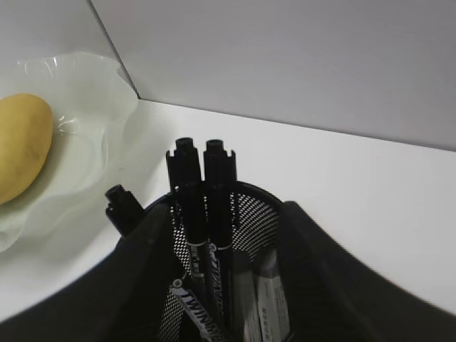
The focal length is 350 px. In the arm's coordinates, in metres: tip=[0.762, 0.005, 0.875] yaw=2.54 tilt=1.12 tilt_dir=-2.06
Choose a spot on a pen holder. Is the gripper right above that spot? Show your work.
Pen holder: at (258, 235)
Spot straight below the gripper: (239, 260)
Gap right in the image: about 0.007 m
Gap up in the image: about 0.017 m
Image right, in the arm's axes = (cos(yaw), sin(yaw)) = (cos(2.54), sin(2.54)) = (-0.824, 0.566)
Image up, in the arm's axes = (-sin(yaw), cos(yaw)) = (-0.566, -0.824)
Move = gap right * image right + gap up * image up = 0.007 * (-0.824, 0.566) + 0.017 * (-0.566, -0.824) = (-0.015, -0.010) m
Goal = tip + move = (0.762, 0.005) + (-0.015, -0.010) = (0.747, -0.005) m
Length of the move = sqrt((-0.015)^2 + (-0.010)^2) = 0.018 m
Lined up (within 0.02 m)? 0.018 < 0.02, so yes
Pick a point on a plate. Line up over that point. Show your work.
Plate: at (92, 102)
Spot straight below the gripper: (239, 260)
Gap right in the image: about -0.147 m
Gap up in the image: about 0.199 m
Image right, in the arm's axes = (cos(yaw), sin(yaw)) = (cos(2.54), sin(2.54)) = (-0.824, 0.566)
Image up, in the arm's axes = (-sin(yaw), cos(yaw)) = (-0.566, -0.824)
Move = gap right * image right + gap up * image up = -0.147 * (-0.824, 0.566) + 0.199 * (-0.566, -0.824) = (0.008, -0.247) m
Goal = tip + move = (0.762, 0.005) + (0.008, -0.247) = (0.770, -0.242) m
Length of the move = sqrt(0.008^2 + (-0.247)^2) = 0.247 m
Lined up to begin with (within 0.02 m)? 0.247 >= 0.02, so no
